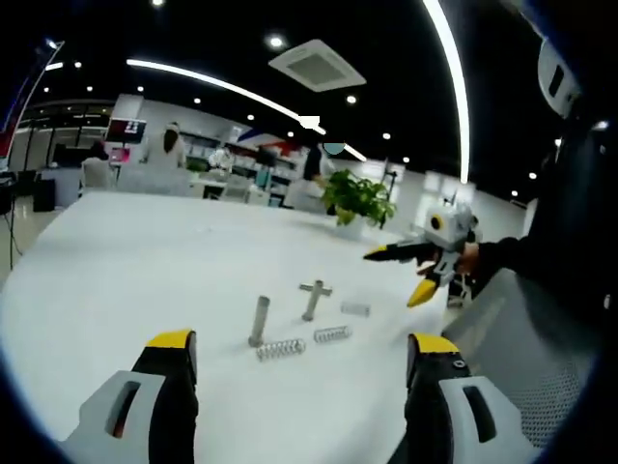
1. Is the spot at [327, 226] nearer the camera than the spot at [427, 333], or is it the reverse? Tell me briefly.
The spot at [427, 333], by the look of it.
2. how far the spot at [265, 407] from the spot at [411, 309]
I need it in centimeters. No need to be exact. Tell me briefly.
Somewhere around 36 cm.
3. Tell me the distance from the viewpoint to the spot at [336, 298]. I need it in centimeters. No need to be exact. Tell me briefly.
The depth is 36 cm.
